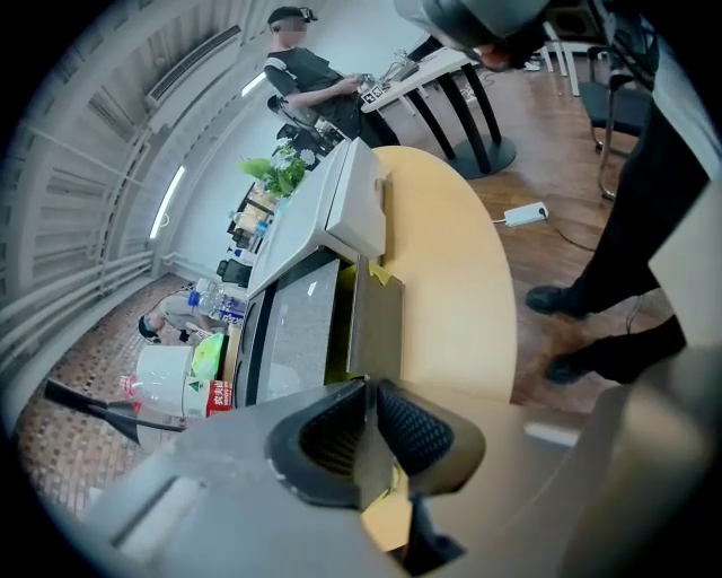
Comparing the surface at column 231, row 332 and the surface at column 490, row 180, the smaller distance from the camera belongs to the surface at column 231, row 332.
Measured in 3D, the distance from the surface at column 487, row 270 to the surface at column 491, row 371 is 8 cm.
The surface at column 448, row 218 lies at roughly 16 cm from the camera.
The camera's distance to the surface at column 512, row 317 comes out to 10 cm.
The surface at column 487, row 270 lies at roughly 12 cm from the camera.
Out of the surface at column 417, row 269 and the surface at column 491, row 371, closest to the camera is the surface at column 491, row 371.
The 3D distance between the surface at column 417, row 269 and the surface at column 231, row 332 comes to 46 cm.
